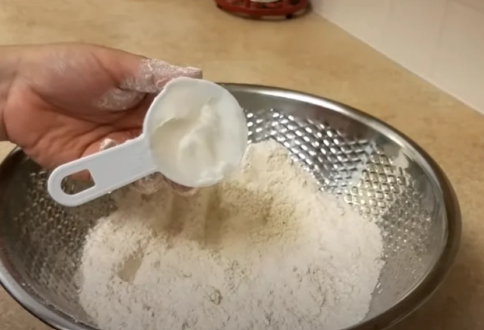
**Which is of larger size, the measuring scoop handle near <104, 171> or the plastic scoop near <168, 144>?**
It's the plastic scoop.

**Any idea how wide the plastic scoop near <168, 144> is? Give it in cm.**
I'd put it at 5.2 centimeters.

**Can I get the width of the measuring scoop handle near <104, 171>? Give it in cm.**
2.2 centimeters or so.

